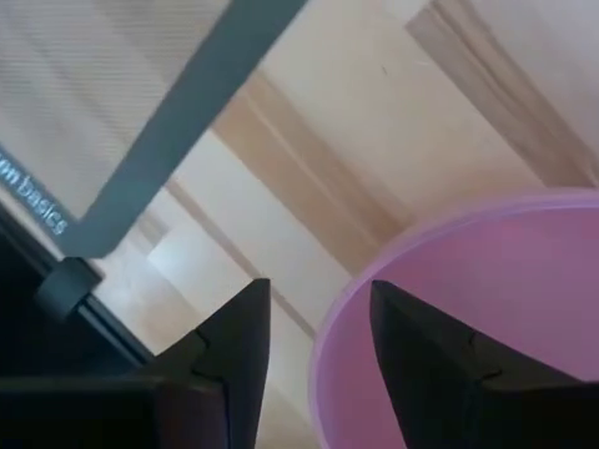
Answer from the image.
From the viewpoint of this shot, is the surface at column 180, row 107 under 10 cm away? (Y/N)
N

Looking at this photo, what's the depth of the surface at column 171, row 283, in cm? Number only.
24.3

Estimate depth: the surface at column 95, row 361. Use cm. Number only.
28.5

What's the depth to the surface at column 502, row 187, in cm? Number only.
16.9

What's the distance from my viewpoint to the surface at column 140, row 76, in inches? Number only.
7.8

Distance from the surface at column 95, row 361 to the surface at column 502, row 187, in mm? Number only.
283

